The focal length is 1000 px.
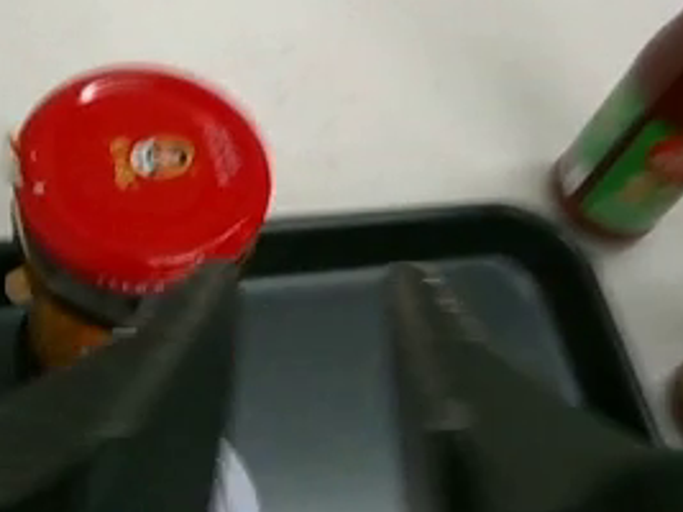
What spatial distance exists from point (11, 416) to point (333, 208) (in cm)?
34.1

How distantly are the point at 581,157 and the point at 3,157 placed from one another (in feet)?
0.799

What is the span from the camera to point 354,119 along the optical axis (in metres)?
0.455

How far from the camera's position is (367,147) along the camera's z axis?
0.449 m

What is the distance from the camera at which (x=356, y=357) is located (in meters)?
0.396

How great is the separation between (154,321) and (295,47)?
366 millimetres

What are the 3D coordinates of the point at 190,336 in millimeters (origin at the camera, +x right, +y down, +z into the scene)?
(-18, 9, 118)

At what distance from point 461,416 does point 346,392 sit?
0.302m

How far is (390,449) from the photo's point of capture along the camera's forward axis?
14.99 inches

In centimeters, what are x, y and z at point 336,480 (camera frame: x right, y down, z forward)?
(-0.2, 8.1, 37.0)

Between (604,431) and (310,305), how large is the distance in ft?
1.042

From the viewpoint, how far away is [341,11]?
1.597ft

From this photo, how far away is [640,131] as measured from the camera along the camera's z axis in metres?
0.397

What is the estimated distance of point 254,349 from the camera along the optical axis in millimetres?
386

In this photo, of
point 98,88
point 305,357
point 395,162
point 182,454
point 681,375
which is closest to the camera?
point 182,454

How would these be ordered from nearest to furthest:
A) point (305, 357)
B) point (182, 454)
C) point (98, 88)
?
point (182, 454), point (98, 88), point (305, 357)

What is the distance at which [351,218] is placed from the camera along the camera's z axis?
0.399 m

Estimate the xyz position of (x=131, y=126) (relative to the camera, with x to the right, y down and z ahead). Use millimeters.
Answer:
(-54, -34, 257)

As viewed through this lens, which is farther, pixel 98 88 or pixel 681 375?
pixel 681 375

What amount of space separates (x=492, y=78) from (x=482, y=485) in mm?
441

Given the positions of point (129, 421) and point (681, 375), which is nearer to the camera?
point (129, 421)

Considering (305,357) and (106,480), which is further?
(305,357)

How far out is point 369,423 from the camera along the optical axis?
0.383m
